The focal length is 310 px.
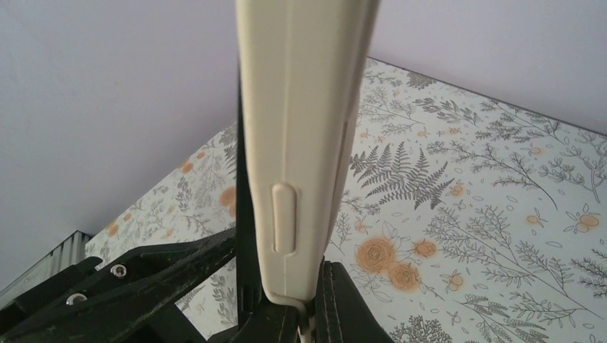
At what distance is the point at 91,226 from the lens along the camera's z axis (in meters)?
0.723

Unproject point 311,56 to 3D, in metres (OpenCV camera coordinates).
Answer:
(0.001, -0.017, 0.043)

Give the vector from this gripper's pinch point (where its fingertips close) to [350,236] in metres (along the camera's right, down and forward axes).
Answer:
(0.055, 0.045, 0.291)

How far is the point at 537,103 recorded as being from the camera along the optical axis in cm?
37.3

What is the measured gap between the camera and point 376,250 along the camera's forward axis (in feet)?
1.182

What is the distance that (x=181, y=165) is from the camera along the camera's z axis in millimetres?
682

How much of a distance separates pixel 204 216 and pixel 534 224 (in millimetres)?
469

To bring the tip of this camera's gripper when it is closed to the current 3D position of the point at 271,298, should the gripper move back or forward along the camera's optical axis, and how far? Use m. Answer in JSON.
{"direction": "back", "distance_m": 0.024}

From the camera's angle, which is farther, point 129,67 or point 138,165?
point 138,165

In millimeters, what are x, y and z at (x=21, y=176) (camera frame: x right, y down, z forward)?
(-560, 4, 601)

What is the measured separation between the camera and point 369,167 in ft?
1.445

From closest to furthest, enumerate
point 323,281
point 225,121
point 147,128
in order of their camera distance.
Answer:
point 323,281 < point 147,128 < point 225,121

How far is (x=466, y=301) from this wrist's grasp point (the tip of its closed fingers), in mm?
261

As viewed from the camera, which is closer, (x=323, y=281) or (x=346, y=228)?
(x=323, y=281)

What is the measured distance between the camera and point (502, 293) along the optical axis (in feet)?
0.920

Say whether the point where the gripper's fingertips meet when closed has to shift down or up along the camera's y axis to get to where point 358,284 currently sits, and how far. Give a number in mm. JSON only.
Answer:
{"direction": "down", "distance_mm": 91}

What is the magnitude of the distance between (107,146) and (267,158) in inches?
28.67

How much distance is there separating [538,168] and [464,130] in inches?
3.93

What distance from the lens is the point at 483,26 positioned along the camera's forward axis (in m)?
0.356

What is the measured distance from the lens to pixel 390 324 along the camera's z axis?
12.06 inches

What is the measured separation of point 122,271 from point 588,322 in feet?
1.096

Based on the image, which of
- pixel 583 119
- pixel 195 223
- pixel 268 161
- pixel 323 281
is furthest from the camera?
pixel 195 223

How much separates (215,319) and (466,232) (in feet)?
1.070

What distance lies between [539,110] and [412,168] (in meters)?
0.169

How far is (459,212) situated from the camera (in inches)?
13.50

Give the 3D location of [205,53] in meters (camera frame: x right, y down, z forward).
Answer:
(-0.212, -0.256, 0.649)

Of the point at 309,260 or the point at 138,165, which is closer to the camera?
the point at 309,260
